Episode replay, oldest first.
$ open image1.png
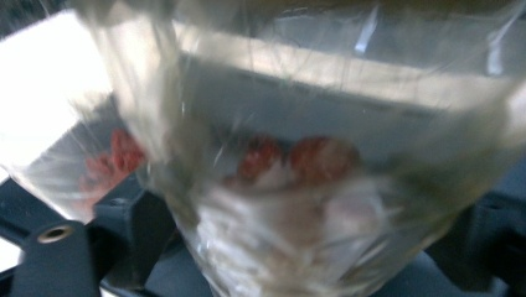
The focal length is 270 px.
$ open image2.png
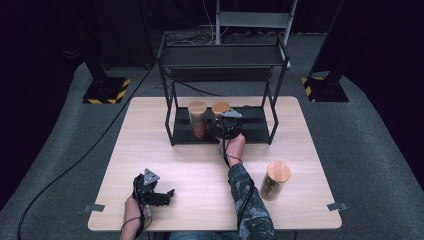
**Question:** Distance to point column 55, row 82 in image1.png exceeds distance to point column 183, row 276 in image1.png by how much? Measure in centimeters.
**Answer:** 15

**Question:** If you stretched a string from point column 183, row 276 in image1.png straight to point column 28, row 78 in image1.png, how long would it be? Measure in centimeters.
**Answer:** 29

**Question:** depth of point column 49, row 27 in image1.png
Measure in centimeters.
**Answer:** 36

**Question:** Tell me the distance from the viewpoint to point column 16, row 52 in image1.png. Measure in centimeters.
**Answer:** 32

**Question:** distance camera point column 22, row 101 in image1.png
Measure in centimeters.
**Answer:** 25

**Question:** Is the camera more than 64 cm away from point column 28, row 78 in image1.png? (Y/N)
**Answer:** N

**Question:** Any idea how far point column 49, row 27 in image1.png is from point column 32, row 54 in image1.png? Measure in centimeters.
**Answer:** 7

